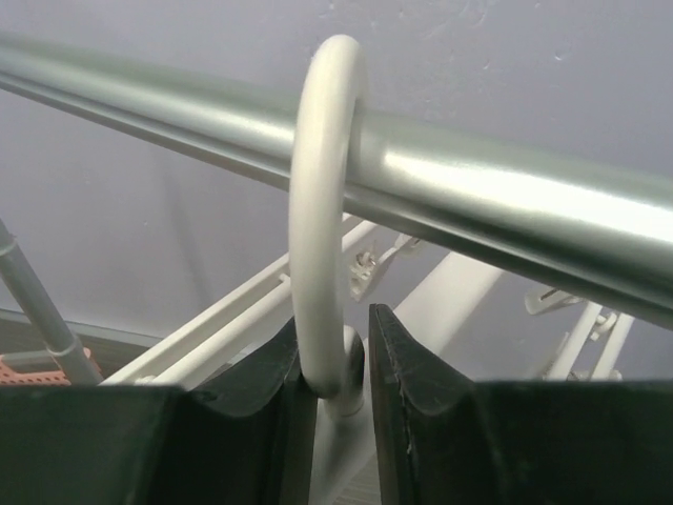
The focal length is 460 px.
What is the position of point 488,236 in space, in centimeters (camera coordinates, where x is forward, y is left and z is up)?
(7.2, -2.4, 0.3)

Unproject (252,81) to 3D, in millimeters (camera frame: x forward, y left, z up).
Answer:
(462, 84, 172)

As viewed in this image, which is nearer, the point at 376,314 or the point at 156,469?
the point at 156,469

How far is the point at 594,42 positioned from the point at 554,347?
37.0cm

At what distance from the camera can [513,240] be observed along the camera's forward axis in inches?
2.72

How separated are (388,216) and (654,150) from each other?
0.423m

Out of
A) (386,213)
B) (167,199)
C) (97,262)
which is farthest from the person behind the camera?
(97,262)

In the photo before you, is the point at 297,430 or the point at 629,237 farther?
the point at 297,430

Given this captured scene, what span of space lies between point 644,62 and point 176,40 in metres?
0.423

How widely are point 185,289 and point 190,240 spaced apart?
104 mm

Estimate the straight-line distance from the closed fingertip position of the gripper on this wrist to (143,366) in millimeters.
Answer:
72

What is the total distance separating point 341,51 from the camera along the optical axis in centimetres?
7.9

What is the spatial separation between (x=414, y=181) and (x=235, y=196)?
503mm

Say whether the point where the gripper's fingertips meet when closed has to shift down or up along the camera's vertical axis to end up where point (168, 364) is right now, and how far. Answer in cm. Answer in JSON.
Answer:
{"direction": "down", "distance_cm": 2.0}

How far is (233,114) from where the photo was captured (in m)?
0.097

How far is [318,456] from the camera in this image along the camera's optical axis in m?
0.125

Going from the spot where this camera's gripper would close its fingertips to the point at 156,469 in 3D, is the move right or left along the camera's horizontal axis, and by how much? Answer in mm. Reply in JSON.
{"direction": "left", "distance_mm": 16}

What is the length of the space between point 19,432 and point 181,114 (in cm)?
8.5

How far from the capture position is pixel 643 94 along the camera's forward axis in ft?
1.214

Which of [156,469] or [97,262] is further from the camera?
[97,262]

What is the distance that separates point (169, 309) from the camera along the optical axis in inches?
28.95

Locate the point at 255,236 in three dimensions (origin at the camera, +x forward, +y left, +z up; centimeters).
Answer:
(58.8, 10.4, 2.1)

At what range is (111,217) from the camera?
2.092 ft

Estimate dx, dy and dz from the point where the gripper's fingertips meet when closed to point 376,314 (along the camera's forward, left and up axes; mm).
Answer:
(-20, -9, 2)

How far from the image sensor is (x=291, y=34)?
0.423 metres

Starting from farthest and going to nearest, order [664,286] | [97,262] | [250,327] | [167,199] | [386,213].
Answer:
[97,262]
[167,199]
[250,327]
[386,213]
[664,286]

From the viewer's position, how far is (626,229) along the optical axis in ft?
0.200
